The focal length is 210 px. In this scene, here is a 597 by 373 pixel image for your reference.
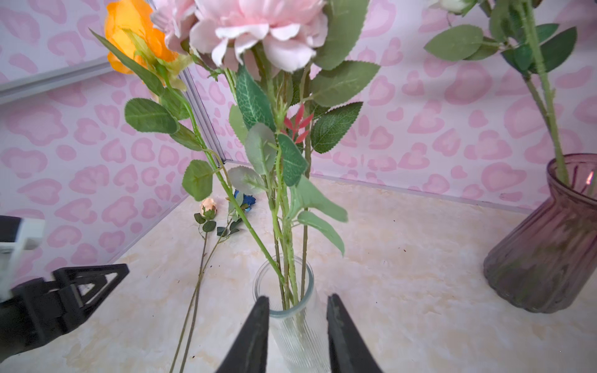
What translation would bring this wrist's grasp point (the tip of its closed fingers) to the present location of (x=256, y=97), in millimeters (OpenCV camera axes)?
(-23, -101, 31)

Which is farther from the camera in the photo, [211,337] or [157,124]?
[211,337]

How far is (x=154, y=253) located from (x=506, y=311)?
29.47 inches

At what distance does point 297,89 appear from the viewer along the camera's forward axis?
0.16m

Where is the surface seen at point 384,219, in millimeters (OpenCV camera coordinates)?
(212, 72, 505)

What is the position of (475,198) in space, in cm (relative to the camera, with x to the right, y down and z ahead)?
(44.5, 2.6, 51.8)

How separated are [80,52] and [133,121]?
595 millimetres

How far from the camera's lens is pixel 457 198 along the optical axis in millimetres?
525

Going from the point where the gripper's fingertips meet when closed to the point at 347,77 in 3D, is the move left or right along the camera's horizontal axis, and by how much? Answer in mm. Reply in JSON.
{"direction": "right", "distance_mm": 38}

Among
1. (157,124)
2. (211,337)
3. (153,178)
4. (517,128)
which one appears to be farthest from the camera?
(153,178)

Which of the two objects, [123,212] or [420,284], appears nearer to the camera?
[420,284]

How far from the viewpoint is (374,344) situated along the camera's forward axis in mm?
331

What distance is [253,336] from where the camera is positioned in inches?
2.73

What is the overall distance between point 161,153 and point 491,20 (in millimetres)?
827

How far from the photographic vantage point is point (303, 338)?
0.23m

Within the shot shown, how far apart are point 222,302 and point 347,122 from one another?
0.42 metres

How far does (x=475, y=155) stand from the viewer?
465mm

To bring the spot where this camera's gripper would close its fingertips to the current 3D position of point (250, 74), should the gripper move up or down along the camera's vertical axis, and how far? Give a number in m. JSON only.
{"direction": "up", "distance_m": 0.113}

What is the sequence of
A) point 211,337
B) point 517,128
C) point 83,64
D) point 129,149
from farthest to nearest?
point 129,149
point 83,64
point 517,128
point 211,337

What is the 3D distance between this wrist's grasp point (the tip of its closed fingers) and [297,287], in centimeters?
15.1

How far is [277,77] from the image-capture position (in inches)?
5.42

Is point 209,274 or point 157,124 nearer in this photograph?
point 157,124

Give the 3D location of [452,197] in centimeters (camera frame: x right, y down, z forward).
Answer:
(39.7, 2.3, 53.0)

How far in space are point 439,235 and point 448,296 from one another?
125 millimetres

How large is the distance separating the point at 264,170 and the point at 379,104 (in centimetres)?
44.7

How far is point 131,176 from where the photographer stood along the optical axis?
0.64 meters

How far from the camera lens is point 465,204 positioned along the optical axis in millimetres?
493
